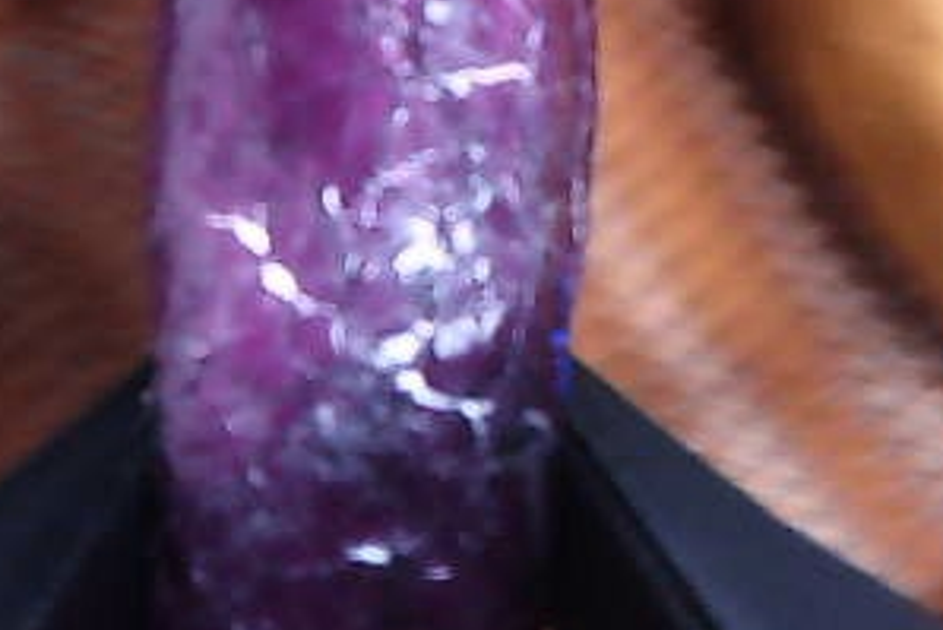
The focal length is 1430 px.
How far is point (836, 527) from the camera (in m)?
0.18
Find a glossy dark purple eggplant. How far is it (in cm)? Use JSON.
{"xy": [368, 264], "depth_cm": 9.0}
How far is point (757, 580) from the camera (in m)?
0.09
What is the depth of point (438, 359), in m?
0.09
